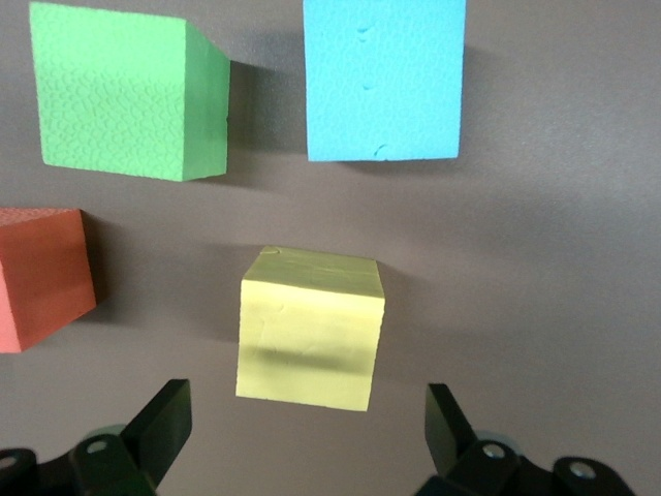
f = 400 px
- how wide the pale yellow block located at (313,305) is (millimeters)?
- Looks like 63 mm.
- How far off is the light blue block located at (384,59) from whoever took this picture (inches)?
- I'd estimate 5.8 in.
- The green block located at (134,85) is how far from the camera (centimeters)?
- I'd estimate 15.6 cm.
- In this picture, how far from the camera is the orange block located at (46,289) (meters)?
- Around 0.207 m.
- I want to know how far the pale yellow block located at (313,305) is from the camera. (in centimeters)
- Looks like 17.7 cm.
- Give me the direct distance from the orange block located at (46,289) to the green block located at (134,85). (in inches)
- Roughly 4.8 in.
